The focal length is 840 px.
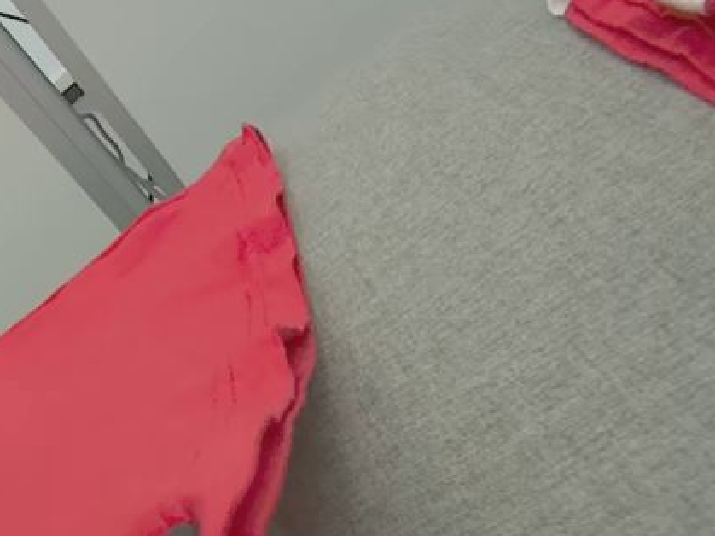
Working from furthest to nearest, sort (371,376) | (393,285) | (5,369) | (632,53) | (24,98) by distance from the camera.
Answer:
(24,98), (5,369), (632,53), (393,285), (371,376)

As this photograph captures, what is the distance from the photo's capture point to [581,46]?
28.6 centimetres

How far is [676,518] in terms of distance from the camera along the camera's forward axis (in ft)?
0.471

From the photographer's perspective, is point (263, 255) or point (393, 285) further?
point (263, 255)

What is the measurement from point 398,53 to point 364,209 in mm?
127

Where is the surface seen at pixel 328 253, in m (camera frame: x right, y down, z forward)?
(-0.010, -0.004, 0.266)

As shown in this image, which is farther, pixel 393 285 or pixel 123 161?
pixel 123 161

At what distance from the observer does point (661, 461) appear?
15.3 cm

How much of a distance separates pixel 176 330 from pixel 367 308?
0.065 metres

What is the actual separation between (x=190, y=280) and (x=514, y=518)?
16.1cm

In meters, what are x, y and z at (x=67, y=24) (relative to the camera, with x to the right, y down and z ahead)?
(-0.219, -0.181, 0.662)

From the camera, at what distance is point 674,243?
193 millimetres

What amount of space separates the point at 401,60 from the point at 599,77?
0.404 feet

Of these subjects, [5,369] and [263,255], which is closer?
[263,255]

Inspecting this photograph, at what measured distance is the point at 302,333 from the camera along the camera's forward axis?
225 mm

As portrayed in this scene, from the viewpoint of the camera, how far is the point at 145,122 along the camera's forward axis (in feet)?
2.309

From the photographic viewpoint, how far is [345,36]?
0.717 metres

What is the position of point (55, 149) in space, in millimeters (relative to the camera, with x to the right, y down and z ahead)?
(-242, -97, 686)

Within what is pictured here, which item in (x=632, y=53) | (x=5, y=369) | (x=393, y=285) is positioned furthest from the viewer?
(x=5, y=369)

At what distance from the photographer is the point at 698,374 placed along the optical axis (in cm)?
16.4

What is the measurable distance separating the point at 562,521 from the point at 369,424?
0.054 metres

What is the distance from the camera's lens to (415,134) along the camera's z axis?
30.3 centimetres

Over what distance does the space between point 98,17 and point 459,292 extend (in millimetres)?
537
